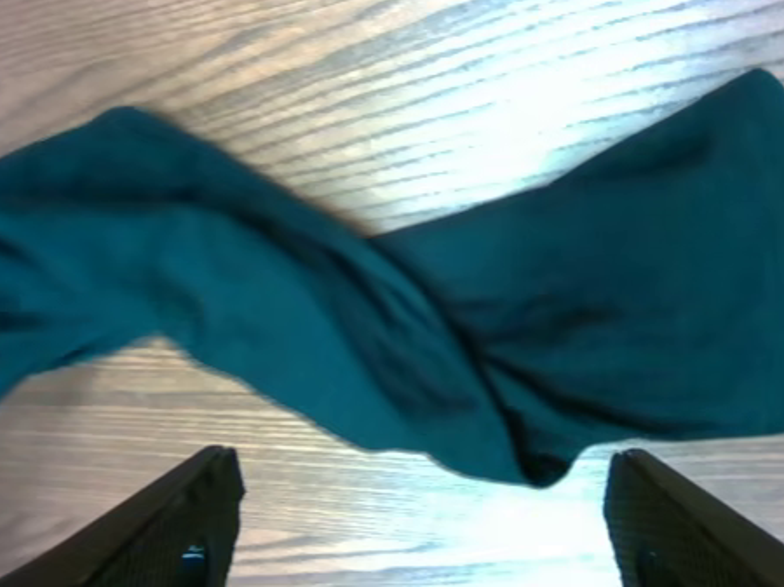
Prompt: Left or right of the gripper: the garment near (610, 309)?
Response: Right, no doubt.

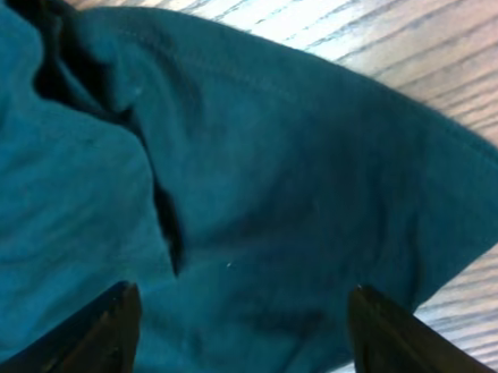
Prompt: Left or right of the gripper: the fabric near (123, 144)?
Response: Left, no doubt.

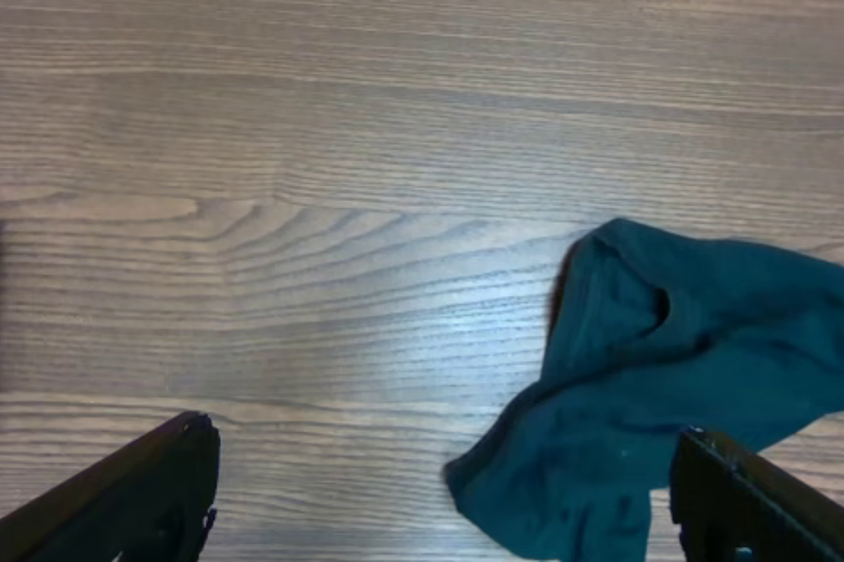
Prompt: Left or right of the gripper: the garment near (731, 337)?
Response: Right, no doubt.

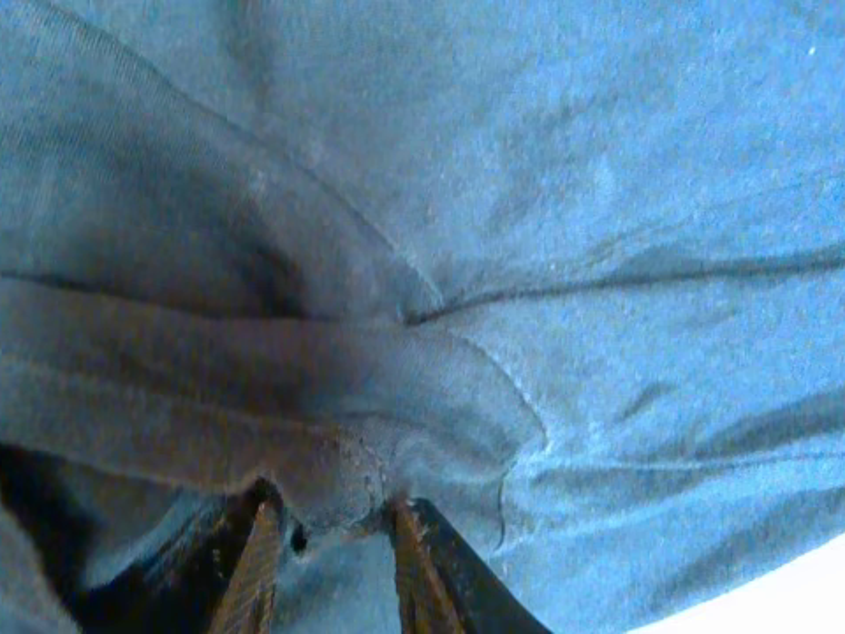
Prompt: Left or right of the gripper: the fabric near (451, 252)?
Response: Right, no doubt.

